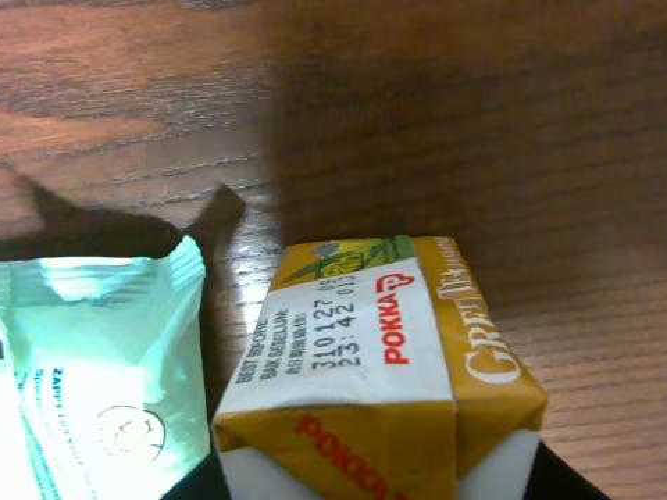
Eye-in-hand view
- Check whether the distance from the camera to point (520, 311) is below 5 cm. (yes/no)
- No.
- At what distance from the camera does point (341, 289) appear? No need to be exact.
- 8 cm.
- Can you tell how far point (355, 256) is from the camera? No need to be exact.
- 9 cm.
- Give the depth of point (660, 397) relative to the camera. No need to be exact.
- 11 cm.
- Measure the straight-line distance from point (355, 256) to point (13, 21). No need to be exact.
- 8 cm.
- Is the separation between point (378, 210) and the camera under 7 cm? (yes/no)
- No.
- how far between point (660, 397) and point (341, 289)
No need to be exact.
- 9 cm.
